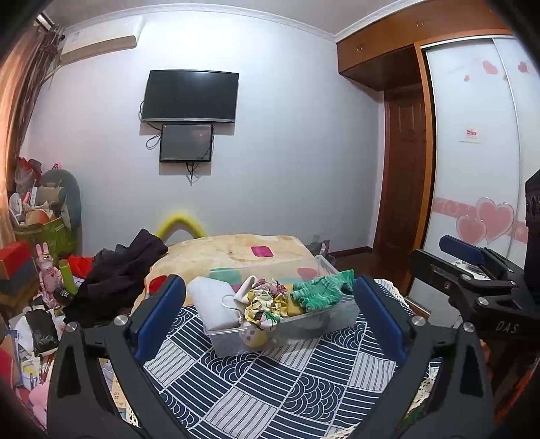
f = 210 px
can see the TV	Y
